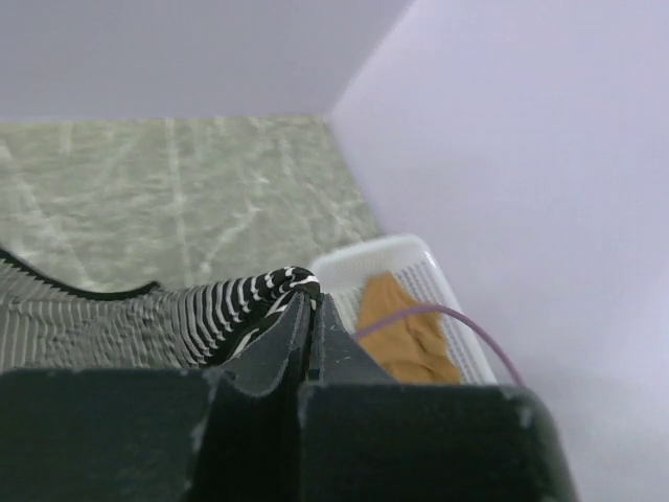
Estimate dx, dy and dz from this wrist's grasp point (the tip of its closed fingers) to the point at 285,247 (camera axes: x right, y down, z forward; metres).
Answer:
(-0.074, -0.028, 0.548)

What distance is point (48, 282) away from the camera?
0.495 meters

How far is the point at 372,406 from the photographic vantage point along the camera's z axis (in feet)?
0.105

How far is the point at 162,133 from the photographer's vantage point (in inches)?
26.03

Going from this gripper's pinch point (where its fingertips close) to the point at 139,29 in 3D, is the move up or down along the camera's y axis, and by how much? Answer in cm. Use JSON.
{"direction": "up", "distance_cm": 30.2}

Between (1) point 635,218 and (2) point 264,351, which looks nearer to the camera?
(2) point 264,351

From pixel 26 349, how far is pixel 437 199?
0.647 metres

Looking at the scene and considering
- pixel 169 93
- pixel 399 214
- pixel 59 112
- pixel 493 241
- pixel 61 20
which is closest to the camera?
pixel 61 20

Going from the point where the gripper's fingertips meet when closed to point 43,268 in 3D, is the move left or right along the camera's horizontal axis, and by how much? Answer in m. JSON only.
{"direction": "left", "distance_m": 0.348}

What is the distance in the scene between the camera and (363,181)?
874 mm

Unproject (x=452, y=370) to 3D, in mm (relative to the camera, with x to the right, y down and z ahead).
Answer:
(204, 201, 699)

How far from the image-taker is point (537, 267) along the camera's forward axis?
638 mm

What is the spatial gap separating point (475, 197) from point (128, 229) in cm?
54.4

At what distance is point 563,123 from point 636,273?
0.225 m

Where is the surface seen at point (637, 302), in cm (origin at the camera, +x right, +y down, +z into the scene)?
(41.2, 6.6, 54.8)

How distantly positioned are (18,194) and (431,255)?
619 millimetres

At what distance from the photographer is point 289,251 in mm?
696

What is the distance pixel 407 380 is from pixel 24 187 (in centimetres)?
61.2

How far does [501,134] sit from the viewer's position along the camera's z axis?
0.634m

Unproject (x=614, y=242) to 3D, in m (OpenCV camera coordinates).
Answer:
(0.383, -0.016, 0.552)

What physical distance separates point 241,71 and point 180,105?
0.116 m

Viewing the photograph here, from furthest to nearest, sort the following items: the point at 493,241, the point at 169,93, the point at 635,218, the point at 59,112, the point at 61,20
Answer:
the point at 493,241 → the point at 169,93 → the point at 59,112 → the point at 635,218 → the point at 61,20

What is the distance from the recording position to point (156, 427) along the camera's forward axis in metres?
0.031

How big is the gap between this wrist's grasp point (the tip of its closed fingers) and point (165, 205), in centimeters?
53.2

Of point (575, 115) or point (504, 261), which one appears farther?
point (504, 261)

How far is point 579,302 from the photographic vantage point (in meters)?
0.602

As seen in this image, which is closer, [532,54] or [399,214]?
[532,54]
